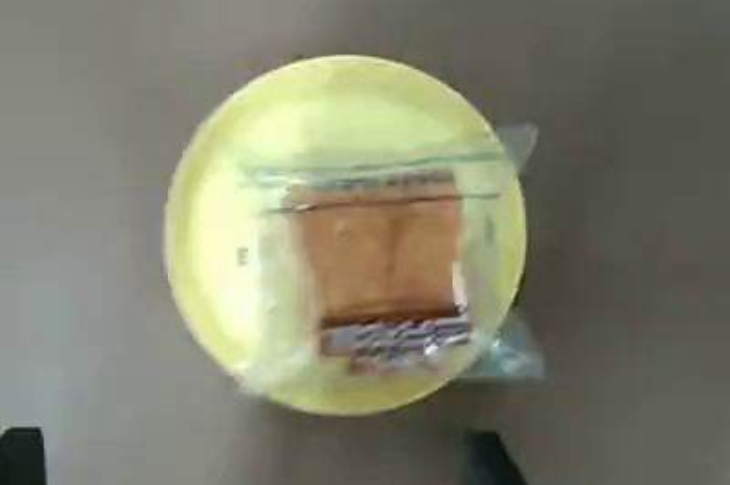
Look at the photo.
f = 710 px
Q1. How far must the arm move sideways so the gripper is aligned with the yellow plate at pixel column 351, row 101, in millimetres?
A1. Right by 35 mm.

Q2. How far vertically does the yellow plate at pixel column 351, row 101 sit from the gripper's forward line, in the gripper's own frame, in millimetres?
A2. Up by 80 mm.

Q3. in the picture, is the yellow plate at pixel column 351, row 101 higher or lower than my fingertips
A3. Higher.

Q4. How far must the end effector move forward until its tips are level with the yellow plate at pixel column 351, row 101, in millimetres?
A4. About 244 mm.

